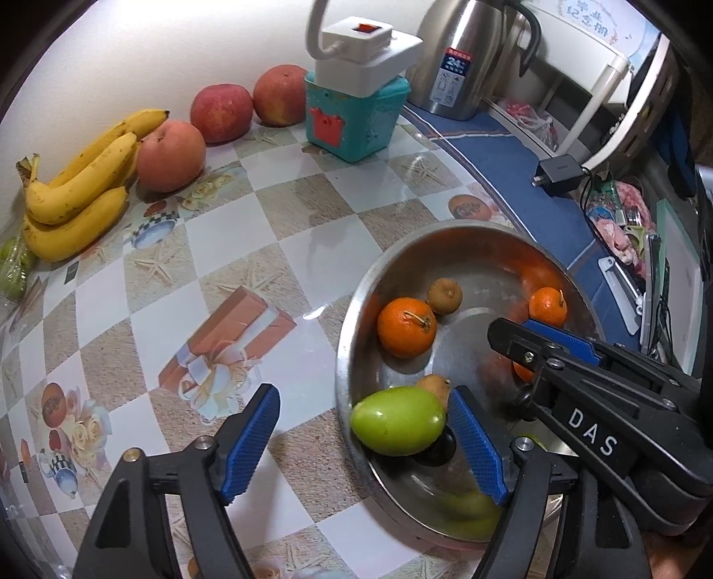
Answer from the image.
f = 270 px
Distance, the checked table at column 276, row 214 to pixel column 425, row 172? (Unit: cm) Round it.
16
Is the distance from the camera to the checked table at column 276, row 214 greater than the distance to pixel column 552, row 207? Reply YES or NO.
NO.
I need the actual distance from pixel column 425, row 318 to pixel column 552, row 207, not the on-screen one. (Unit: cm) Round it.
29
